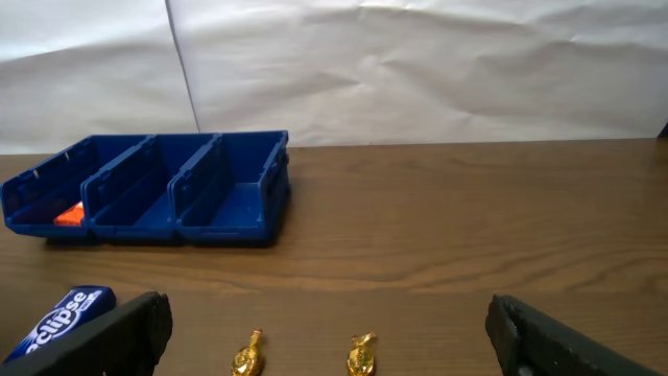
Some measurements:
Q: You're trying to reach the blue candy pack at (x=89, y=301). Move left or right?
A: left
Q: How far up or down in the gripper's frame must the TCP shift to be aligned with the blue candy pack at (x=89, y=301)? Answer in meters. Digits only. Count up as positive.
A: -0.148
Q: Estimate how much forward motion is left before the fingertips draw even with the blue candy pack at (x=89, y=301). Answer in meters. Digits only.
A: 0.135
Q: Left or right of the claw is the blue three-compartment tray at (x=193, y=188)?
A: left
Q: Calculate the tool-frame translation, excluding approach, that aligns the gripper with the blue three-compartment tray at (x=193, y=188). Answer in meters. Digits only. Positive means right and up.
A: -0.162, -0.106
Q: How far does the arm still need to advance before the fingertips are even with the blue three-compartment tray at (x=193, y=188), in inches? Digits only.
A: 10.4
